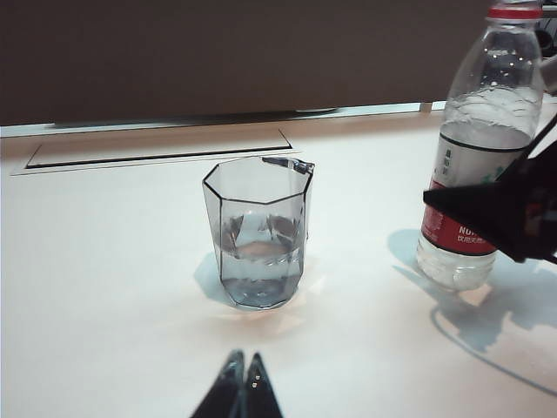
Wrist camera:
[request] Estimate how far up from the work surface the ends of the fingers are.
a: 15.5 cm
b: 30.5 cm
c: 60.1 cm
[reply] a
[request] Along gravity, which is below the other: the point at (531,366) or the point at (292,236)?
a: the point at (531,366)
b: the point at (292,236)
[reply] a
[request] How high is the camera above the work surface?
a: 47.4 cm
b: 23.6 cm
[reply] b
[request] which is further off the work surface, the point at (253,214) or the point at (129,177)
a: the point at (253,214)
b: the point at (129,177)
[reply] a
